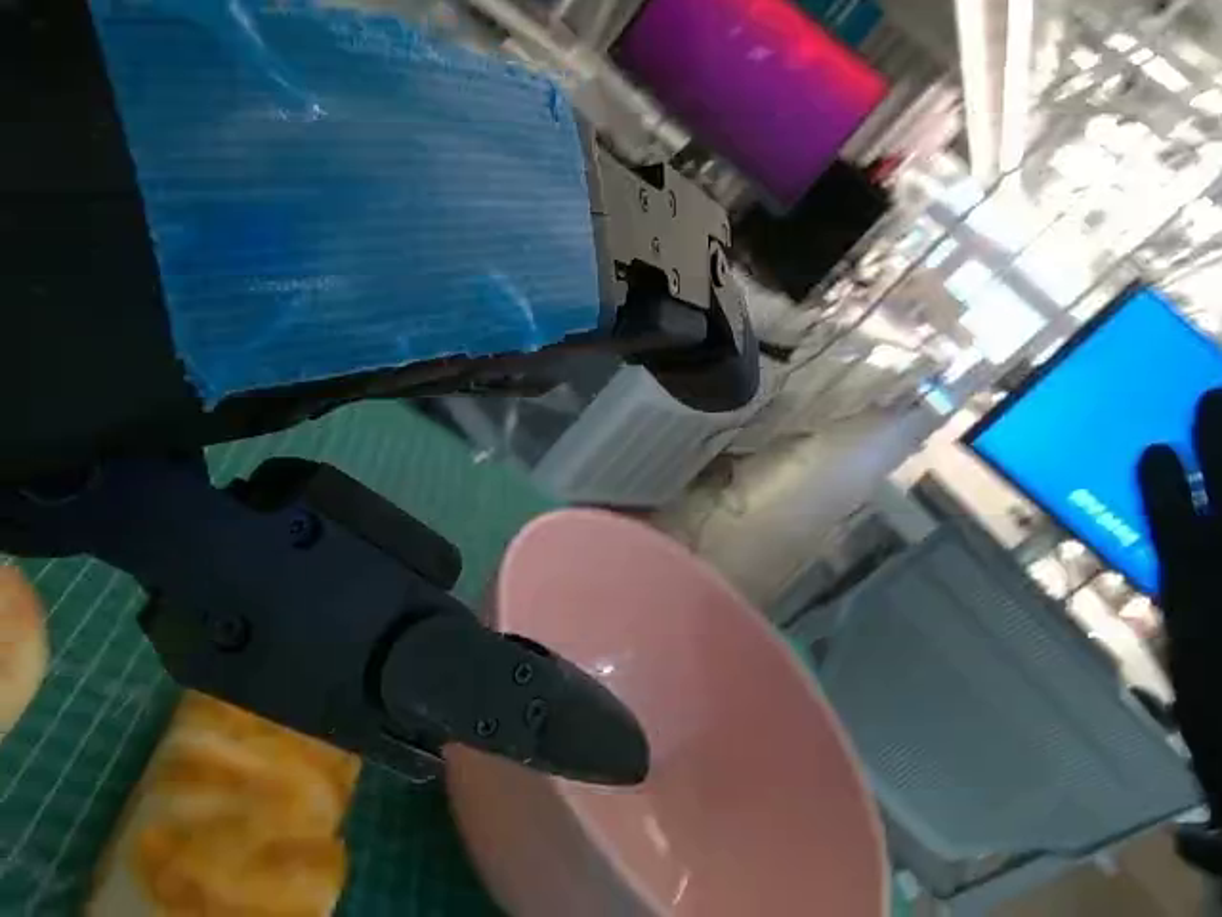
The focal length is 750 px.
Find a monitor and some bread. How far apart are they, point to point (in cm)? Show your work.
Monitor: pixel (1117, 392), depth ≈ 115.2 cm
Bread: pixel (226, 831), depth ≈ 19.6 cm
Difference across the image ≈ 91.6 cm
Depth difference = 115.2 - 19.6 = 95.6 cm
Straight-line distance = sqrt(difference across the image^2 + depth difference^2) = sqrt(91.6^2 + 95.6^2) = 132.4 cm
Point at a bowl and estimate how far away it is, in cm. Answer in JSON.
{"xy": [753, 816], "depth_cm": 34.3}
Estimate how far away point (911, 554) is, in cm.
108.2
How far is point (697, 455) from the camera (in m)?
2.308
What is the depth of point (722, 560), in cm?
248.3
